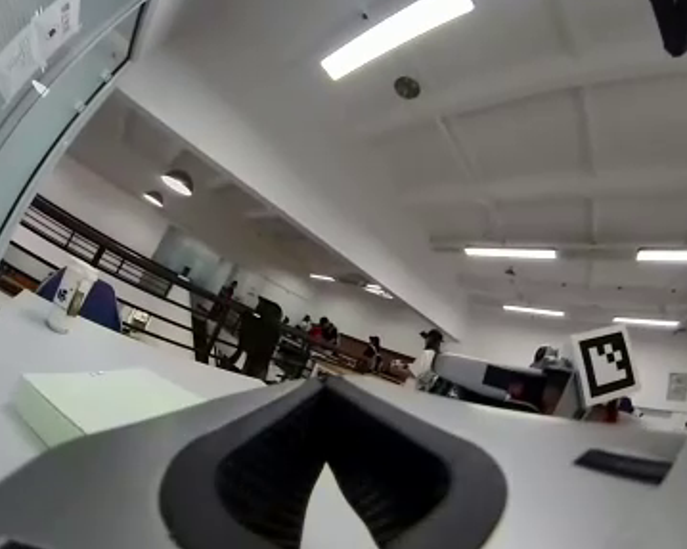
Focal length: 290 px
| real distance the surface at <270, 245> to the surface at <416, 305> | 3.1 metres |
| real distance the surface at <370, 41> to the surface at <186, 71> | 1.8 metres |
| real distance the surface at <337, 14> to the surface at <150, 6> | 1.6 metres |
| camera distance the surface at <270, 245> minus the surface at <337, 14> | 3.9 metres |
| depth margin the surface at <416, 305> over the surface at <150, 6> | 4.2 metres |
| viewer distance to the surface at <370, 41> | 1.5 metres |
